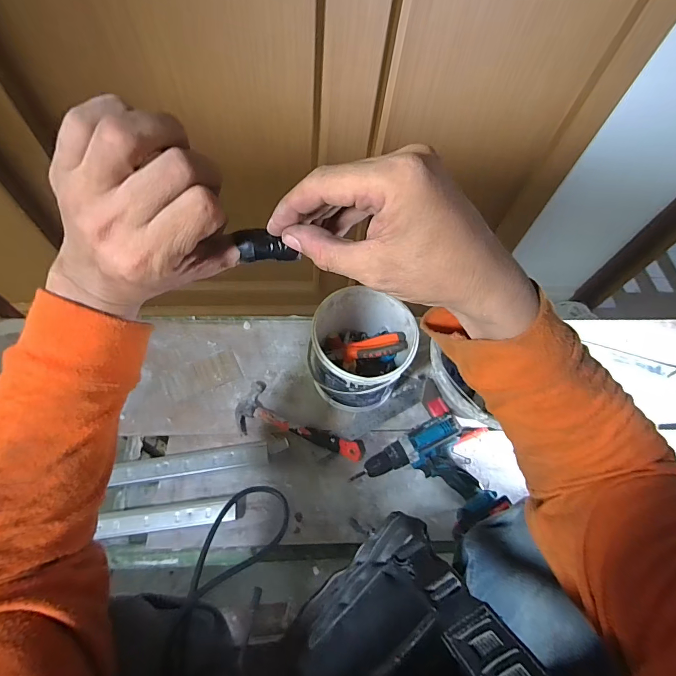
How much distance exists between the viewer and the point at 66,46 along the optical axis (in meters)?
1.296

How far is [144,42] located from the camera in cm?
130.8

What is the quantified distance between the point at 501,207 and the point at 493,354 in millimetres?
2006

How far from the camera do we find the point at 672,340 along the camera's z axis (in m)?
0.899

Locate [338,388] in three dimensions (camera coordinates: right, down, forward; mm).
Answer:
(1, 88, 672)

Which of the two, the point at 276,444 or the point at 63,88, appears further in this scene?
the point at 63,88

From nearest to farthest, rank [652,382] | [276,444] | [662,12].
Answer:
[276,444] < [652,382] < [662,12]

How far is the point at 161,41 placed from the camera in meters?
1.314

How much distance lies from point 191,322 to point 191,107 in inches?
43.21

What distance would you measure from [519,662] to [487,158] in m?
1.961

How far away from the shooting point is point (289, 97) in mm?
1466

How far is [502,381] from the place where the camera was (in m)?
0.281

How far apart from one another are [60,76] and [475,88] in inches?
61.08

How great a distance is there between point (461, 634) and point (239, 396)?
23.98 inches

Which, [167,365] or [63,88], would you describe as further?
[63,88]

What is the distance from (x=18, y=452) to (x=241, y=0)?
1.518 metres

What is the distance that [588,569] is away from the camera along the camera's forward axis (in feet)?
0.869

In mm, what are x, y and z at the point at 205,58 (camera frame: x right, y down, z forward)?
(-468, -991, 1361)

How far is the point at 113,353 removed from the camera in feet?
0.854

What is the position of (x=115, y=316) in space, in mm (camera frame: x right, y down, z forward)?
(-146, -14, 253)

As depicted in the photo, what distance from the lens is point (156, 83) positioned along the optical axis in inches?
55.56

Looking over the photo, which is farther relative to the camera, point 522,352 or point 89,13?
point 89,13

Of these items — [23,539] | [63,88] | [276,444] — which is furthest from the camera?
[63,88]
